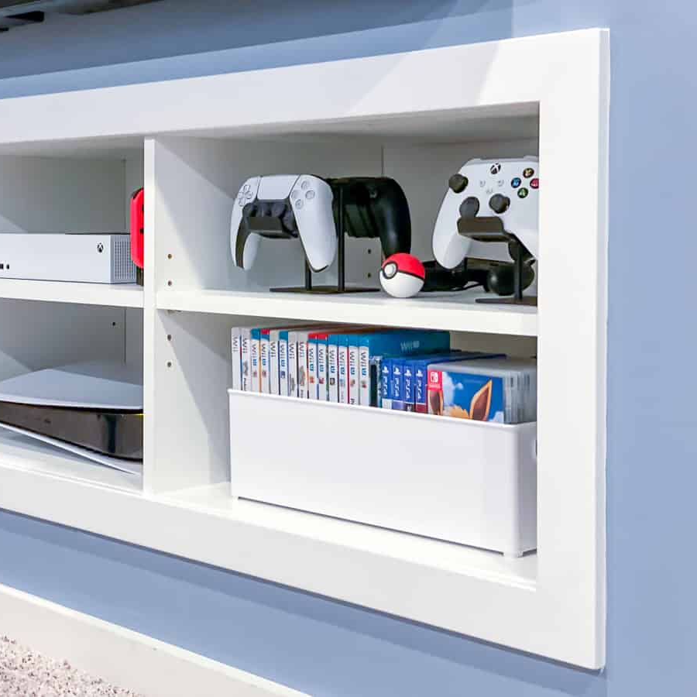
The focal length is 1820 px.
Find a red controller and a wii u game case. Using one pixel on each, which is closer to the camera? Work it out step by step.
Red controller: at (136, 228), depth ≈ 242.3 cm
Wii u game case: at (342, 368), depth ≈ 215.4 cm
Depths: 215.4 < 242.3
Answer: wii u game case
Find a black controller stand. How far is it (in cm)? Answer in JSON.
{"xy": [338, 263], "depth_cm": 225.3}
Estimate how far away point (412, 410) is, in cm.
209.0
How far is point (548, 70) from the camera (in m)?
1.860
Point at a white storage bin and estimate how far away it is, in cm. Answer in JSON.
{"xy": [389, 468], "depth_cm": 210.3}
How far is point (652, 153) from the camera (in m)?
1.823
